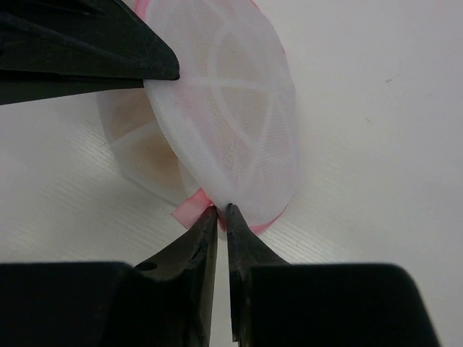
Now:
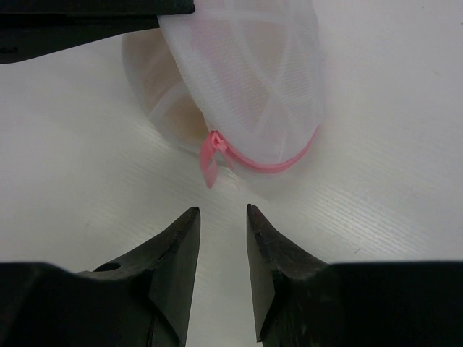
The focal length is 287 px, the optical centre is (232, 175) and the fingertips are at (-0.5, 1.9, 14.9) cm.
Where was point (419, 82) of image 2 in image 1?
[355, 127]
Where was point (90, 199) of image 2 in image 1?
[12, 224]
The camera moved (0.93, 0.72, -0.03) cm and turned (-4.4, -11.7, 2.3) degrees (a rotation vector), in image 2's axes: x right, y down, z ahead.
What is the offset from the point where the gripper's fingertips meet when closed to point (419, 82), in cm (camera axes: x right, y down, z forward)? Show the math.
Match in image 1: (355, 127)
Lens distortion: small, but the point shifts too little to triangulate reliably
Depth by eye ≈ 23.8 cm
Right of the camera ≈ 15.7 cm
Down from the camera ≈ -7.8 cm
From the fingertips = (right, down, depth) - fingertips = (15.7, -7.8, 23.8) - (-0.5, 1.9, 14.9) = (16.2, -9.7, 8.9) cm
Between the fingers? no
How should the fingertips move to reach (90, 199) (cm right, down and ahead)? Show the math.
Match in image 1: (12, 224)
Lens distortion: small
Without the rotation = (12, 224) rotated by (4.4, 11.7, -2.3) degrees = (96, 204)
Shift in x = 96 - 90 = 6 px, too small to triangulate
Depth by eye ≈ 26.0 cm
Right of the camera = (x - centre x) * depth / focal length = (90 - 232) * 26.0 / 287 = -12.9 cm
Down from the camera = (y - centre y) * depth / focal length = (199 - 175) * 26.0 / 287 = 2.2 cm
From the fingertips = (right, down, depth) - fingertips = (-12.9, 2.2, 26.0) - (-0.5, 1.9, 14.9) = (-12.4, 0.3, 11.1) cm
Between the fingers? no
